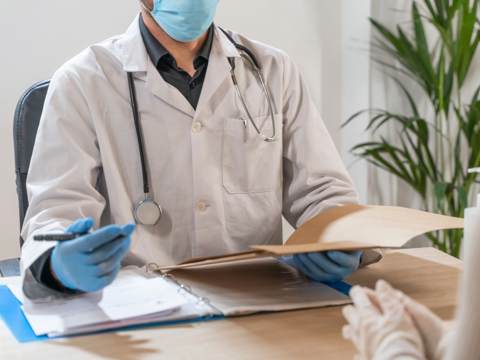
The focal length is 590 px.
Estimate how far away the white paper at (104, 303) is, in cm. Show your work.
Edge pixels: (25, 316), (173, 287)
Actual span ~ 25.2 cm
Span in the image = sqrt((173 - 25)**2 + (316 - 287)**2) = 151 px
Distance from the camera = focal length * actual span / span in the image = 590 * 25.2 / 151 = 98.5 cm
